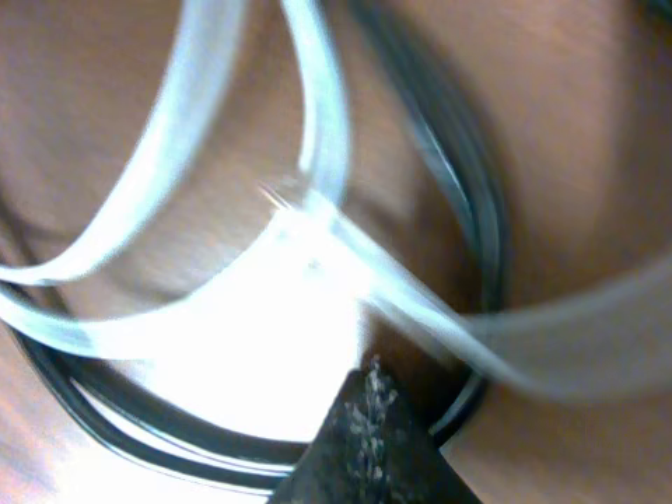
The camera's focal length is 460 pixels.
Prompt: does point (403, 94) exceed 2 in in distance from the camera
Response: Yes.

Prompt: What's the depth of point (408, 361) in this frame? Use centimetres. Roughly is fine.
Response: Roughly 9 cm.

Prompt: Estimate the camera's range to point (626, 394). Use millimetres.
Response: Roughly 84 mm.

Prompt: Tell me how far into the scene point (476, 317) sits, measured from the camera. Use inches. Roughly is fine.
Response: Roughly 3 in.

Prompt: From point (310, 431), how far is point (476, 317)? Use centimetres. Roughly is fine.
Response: Roughly 4 cm.

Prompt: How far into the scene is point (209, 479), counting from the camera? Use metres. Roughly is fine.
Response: Roughly 0.11 m.

